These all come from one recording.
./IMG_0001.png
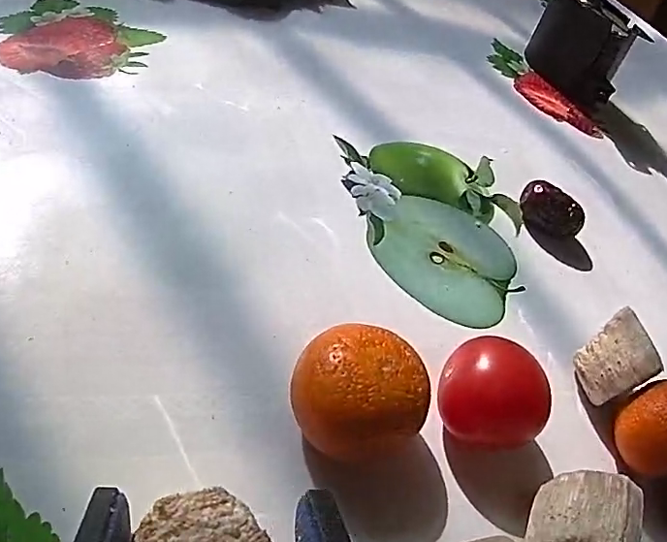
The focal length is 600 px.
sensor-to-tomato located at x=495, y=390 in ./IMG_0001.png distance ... 14.2 centimetres
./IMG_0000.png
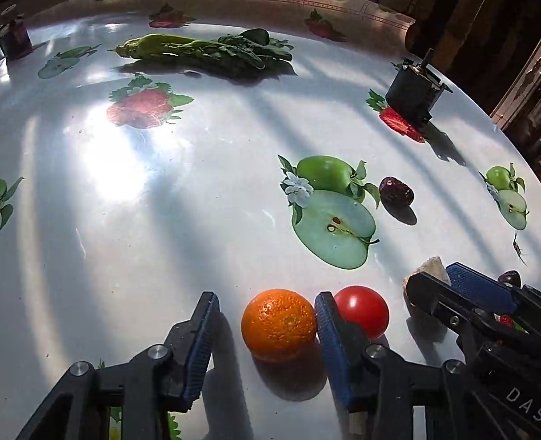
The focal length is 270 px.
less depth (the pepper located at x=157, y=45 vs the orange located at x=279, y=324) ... the orange
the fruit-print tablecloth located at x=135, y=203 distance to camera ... 14.6 centimetres
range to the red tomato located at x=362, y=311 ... 11.5 centimetres
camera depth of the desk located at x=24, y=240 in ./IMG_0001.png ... 15.5 centimetres
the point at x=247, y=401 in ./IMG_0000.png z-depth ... 10.4 centimetres
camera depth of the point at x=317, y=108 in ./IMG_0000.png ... 24.0 centimetres
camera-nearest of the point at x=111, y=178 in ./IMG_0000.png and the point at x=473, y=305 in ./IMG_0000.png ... the point at x=473, y=305 in ./IMG_0000.png
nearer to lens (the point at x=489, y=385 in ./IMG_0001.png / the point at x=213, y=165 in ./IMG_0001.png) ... the point at x=489, y=385 in ./IMG_0001.png
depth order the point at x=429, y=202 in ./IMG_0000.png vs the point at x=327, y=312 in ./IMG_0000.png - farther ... the point at x=429, y=202 in ./IMG_0000.png
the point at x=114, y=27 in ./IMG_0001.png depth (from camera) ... 24.7 centimetres
